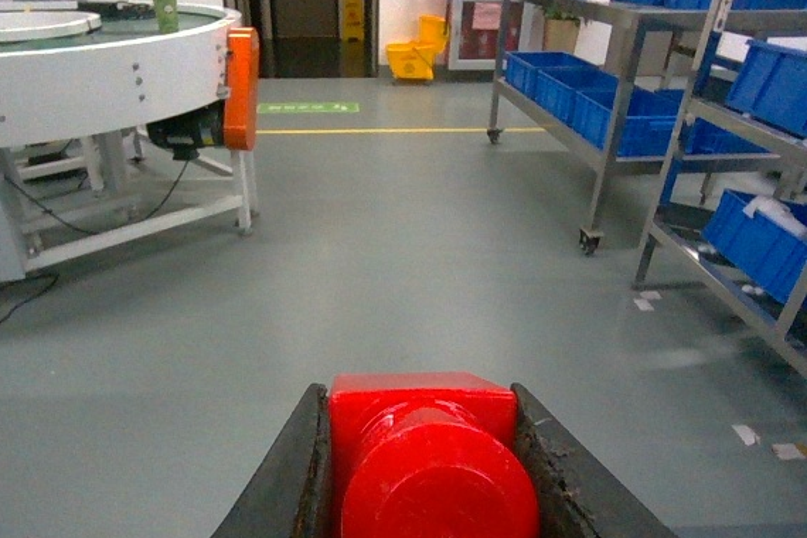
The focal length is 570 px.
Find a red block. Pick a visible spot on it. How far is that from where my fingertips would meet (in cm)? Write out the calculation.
Where the fingertips would meet: at (412, 418), depth ~ 10.1 cm
Red block: at (433, 497), depth ~ 7.0 cm
Forward = object depth - fingertip depth = 7.0 - 10.1 = -3.1 cm
Right of the fingertips ~ 0.0 cm
Down from the fingertips ~ 0.3 cm
Total distance = sqrt(forward**2 + right**2 + down**2) = sqrt((-3.1)**2 + 0.0**2 + 0.3**2) = 3.1 cm
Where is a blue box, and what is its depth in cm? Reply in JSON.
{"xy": [768, 91], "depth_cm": 150.8}
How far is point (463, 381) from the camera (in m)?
0.100
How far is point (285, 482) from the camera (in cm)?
7.6
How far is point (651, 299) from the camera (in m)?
2.030
